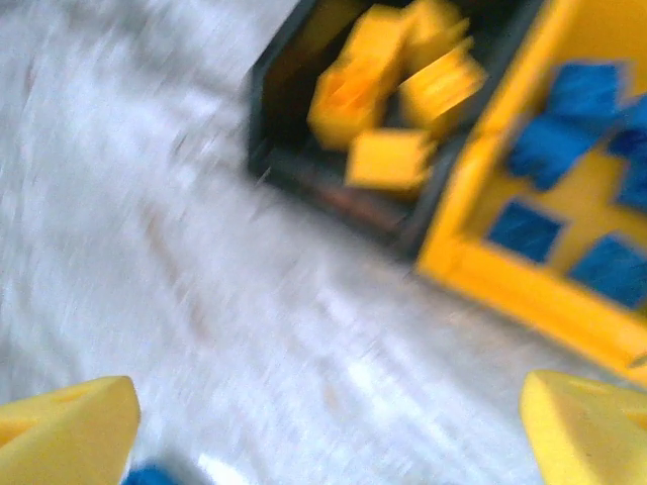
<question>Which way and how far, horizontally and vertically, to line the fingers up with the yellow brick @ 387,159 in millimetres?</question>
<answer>Correction is 35 millimeters right and 19 millimeters up.</answer>
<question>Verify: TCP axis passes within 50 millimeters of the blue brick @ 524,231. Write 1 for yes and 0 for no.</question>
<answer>0</answer>
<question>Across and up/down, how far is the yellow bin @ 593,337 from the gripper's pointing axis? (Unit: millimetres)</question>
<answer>You'd move 120 millimeters right and 42 millimeters down.</answer>
